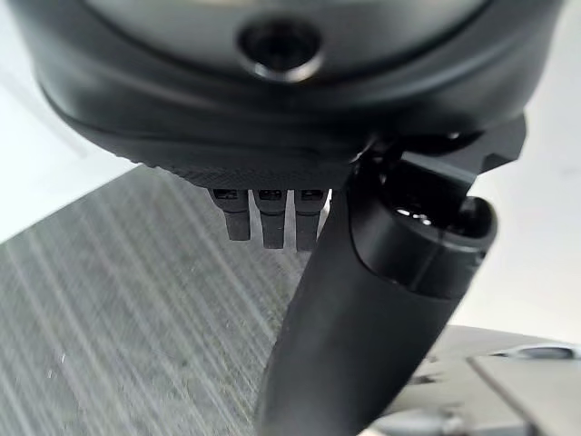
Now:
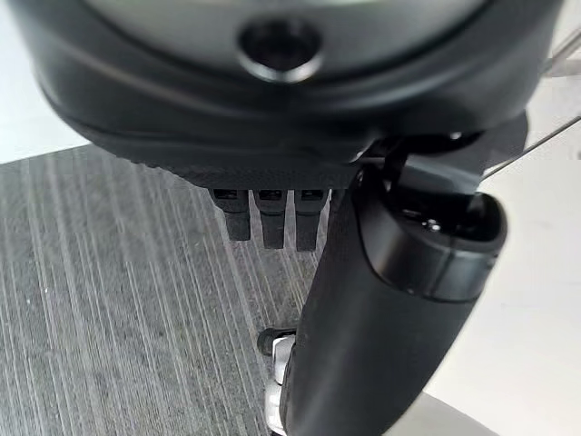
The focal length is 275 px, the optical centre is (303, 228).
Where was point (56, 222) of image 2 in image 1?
[53, 290]
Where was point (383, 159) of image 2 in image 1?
on the gripper
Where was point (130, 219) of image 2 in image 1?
[121, 265]
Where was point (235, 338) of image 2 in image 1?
[256, 345]
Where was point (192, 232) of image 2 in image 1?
[184, 258]
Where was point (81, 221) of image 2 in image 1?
[76, 282]
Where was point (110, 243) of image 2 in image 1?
[109, 294]
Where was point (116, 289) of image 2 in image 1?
[129, 336]
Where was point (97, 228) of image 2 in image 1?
[93, 283]
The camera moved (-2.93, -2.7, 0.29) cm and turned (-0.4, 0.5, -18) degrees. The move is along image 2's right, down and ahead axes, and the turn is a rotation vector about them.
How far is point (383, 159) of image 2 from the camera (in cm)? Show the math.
Match in image 1: it moves with the camera, so can't triangulate
Depth by eye ≈ 6.5 cm
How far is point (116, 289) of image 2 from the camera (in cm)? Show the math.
Match in image 1: (129, 336)
Lens distortion: small
With the camera's turn undone = (129, 336) rotated by (0.4, -0.5, 18) degrees = (101, 275)
Parallax in x = 101 - 116 = -15 px
Pixels from centre = 101 - 303 = -202 px
Depth = (focal length · move right - pixels from centre · move ahead) / parallax = (275 · (-2.93) - (-202) · 0.29) / (-15) = (-805.75 - (-58.58)) / (-15) = -747.17 / (-15) = 49.8 cm
